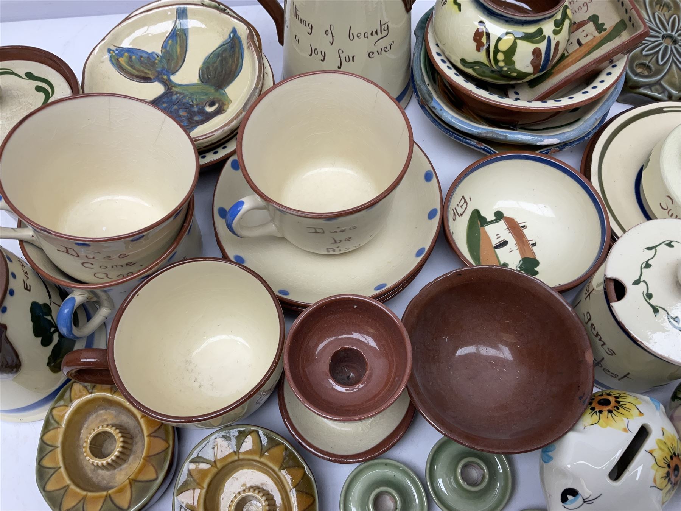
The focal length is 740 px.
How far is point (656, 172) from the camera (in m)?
0.49
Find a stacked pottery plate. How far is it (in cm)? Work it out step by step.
Location: (508, 103)
Edge pixels: (414, 86), (604, 119)
Size in the image = sqrt((604 - 414)**2 + (119 - 86)**2) = 193 px
Real size ~ 13.4 cm
Depth = focal length * real size / size in the image = 740 * 13.4 / 193 = 51.4 cm
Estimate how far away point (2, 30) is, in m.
0.64
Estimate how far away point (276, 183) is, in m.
0.52
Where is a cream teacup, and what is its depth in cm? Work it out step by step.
Location: (321, 161)
Edge pixels: (250, 237), (379, 87)
Size in the image = sqrt((379 - 250)**2 + (237 - 87)**2) = 198 px
Real size ~ 13.3 cm
Depth = focal length * real size / size in the image = 740 * 13.3 / 198 = 49.7 cm
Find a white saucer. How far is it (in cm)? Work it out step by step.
Location: (348, 266)
Edge pixels: (223, 252), (438, 231)
Size in the image = sqrt((438 - 223)**2 + (252 - 231)**2) = 216 px
Real size ~ 14.2 cm
Depth = focal length * real size / size in the image = 740 * 14.2 / 216 = 48.6 cm
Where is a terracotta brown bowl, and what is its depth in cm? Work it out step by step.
Location: (498, 359)
Edge pixels: (423, 288), (568, 429)
Size in the image = sqrt((568 - 423)**2 + (429 - 288)**2) = 202 px
Real size ~ 12.8 cm
Depth = focal length * real size / size in the image = 740 * 12.8 / 202 = 46.9 cm
